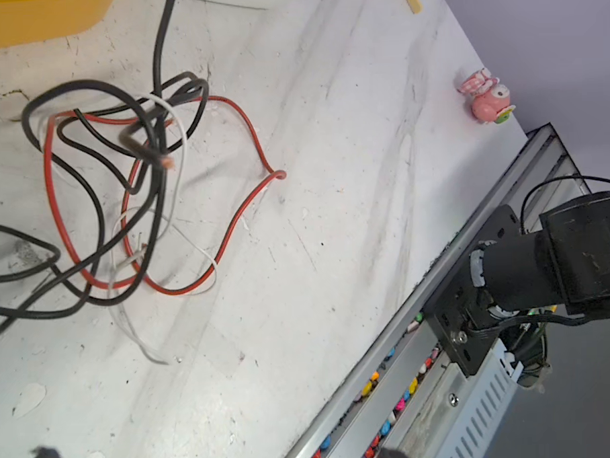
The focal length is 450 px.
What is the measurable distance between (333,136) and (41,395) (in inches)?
11.67

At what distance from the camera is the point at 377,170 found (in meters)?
0.44

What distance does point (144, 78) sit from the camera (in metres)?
0.30

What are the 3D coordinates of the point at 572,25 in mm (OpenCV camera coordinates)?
(327, -240, 633)

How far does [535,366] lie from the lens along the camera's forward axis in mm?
504

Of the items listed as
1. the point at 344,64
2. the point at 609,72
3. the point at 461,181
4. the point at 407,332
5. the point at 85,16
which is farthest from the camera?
the point at 609,72

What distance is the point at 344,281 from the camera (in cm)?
37.2

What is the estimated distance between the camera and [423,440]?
38.0 cm

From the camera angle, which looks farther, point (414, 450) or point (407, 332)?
point (407, 332)

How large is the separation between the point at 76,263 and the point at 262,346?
0.13m

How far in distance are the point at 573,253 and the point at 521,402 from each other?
0.524 ft

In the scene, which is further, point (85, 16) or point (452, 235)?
point (452, 235)

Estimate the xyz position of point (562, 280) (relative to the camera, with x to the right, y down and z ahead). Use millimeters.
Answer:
(200, 38, 406)

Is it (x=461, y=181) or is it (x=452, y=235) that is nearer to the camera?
(x=452, y=235)

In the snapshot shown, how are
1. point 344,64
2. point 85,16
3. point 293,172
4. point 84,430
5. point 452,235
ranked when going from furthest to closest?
point 452,235
point 344,64
point 293,172
point 85,16
point 84,430

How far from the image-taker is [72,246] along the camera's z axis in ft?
0.79

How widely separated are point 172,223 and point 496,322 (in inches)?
12.60

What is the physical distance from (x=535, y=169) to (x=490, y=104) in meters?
0.13

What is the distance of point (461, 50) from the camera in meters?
0.61

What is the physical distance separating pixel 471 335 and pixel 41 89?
39.3cm

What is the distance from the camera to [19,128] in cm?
24.0

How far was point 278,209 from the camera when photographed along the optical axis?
0.35m

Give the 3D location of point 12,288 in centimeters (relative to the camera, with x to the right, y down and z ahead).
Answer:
(-15.5, 3.0, 21.8)
